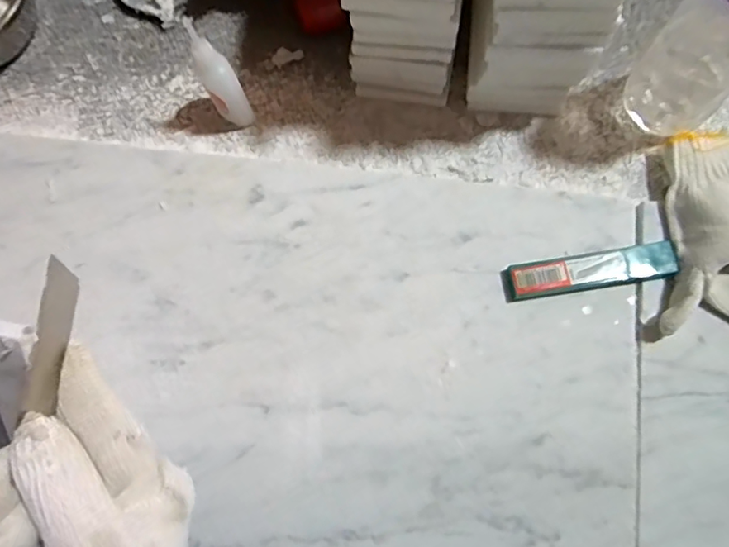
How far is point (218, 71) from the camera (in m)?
0.370
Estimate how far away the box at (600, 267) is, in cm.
36.7
